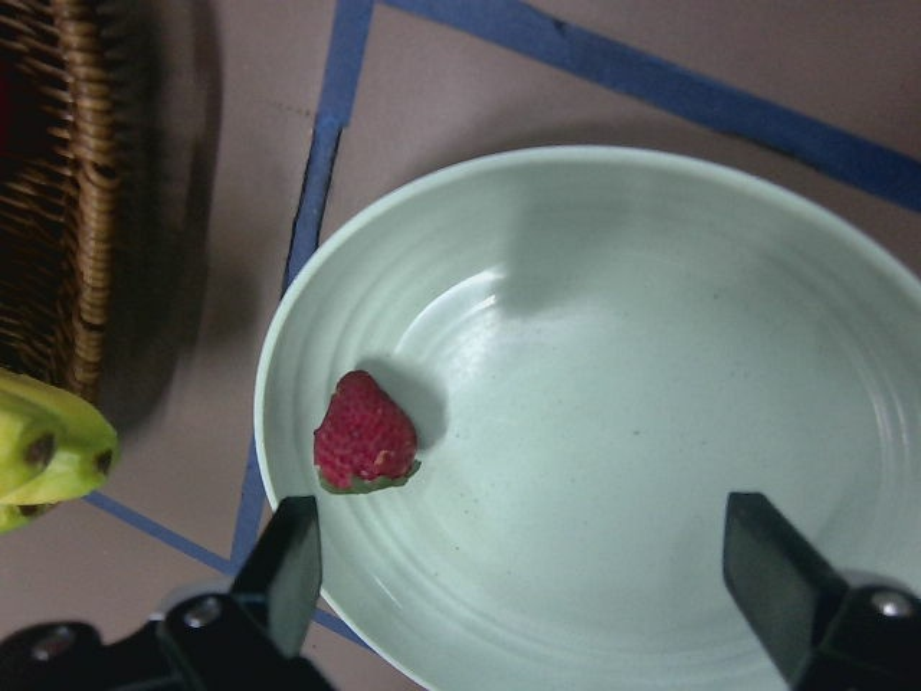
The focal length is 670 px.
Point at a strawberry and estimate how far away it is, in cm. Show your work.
Pixel: (366, 435)
Edge pixels: (366, 372), (366, 491)
Apparent span = 491 − 372 = 119 px
Actual span ≈ 3.5 cm
Distance from the camera = focal length × actual span ÷ apparent span = 670 × 3.5 ÷ 119 = 19.7 cm
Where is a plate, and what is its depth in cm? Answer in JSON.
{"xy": [619, 337], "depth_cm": 17.4}
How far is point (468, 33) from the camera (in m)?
0.16
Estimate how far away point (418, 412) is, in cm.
20.4
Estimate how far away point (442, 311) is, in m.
0.18
